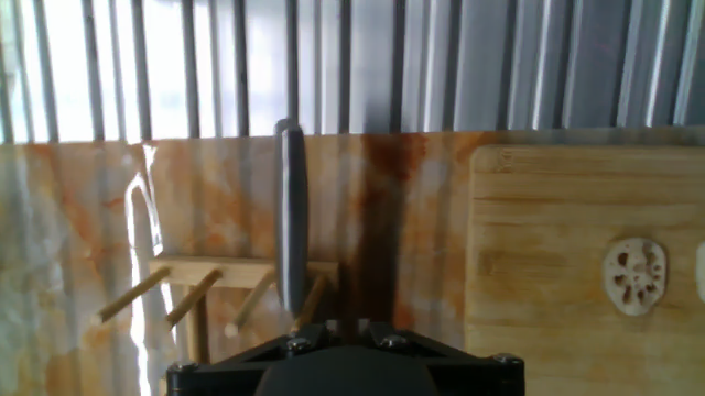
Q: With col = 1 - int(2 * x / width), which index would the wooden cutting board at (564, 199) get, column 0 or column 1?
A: Column 0.
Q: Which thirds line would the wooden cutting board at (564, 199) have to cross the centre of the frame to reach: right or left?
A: Left.
